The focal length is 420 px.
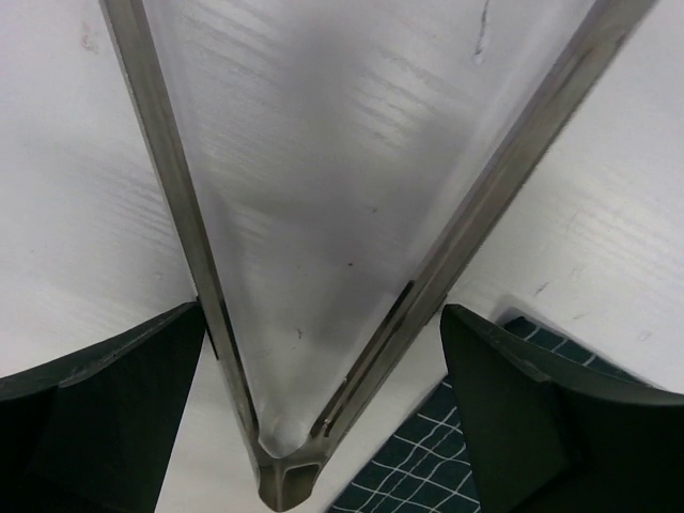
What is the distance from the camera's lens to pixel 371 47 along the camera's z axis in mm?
115

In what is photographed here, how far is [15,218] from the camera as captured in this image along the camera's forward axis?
0.13 meters

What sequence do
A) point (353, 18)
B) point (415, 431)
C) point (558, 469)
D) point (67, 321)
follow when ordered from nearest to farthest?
point (558, 469), point (353, 18), point (67, 321), point (415, 431)

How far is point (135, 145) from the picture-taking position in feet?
0.41

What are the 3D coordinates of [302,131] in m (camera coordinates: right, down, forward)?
(-0.010, -0.039, 0.125)

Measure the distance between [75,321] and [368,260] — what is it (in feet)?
0.36

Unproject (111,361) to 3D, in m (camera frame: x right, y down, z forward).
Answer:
(-0.050, 0.022, 0.091)

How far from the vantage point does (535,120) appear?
4.91 inches

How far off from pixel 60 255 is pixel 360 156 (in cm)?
10.6

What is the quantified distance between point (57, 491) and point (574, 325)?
0.538 ft

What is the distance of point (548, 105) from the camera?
4.84 inches

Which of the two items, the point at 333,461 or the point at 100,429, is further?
the point at 333,461

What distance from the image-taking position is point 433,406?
171 millimetres

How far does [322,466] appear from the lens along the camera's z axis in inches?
7.34

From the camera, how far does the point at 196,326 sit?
0.14 meters

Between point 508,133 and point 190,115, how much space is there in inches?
3.74

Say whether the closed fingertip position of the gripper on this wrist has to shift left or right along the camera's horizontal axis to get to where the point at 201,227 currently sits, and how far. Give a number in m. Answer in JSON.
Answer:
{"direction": "left", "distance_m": 0.039}

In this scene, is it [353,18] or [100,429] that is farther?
[353,18]

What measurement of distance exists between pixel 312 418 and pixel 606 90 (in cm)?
15.6

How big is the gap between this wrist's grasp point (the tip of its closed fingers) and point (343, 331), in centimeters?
1.3

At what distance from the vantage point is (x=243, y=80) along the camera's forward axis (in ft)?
0.39

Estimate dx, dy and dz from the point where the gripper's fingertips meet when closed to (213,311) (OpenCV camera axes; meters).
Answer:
(-0.039, 0.000, 0.000)

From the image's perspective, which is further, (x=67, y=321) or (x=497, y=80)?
(x=67, y=321)

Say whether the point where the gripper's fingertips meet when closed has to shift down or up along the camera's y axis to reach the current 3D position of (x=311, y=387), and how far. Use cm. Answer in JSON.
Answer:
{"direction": "down", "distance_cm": 3.3}

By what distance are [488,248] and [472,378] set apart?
49 millimetres

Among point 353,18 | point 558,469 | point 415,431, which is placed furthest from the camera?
point 415,431

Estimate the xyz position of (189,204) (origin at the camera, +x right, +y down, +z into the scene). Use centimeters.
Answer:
(-4.7, -1.9, 13.3)
